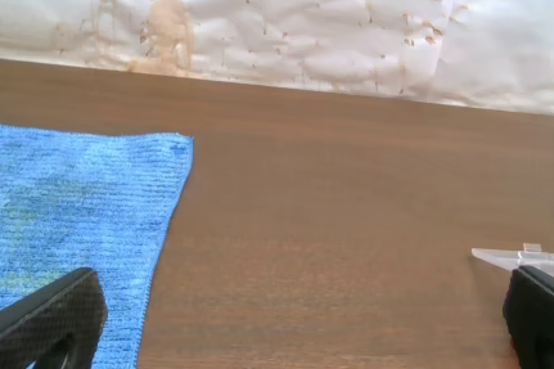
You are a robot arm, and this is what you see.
Say the depth of the cloth at pixel (27, 203). Report lengths in millimetres. Roughly is fine. Answer in JSON.
Answer:
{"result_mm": 338}
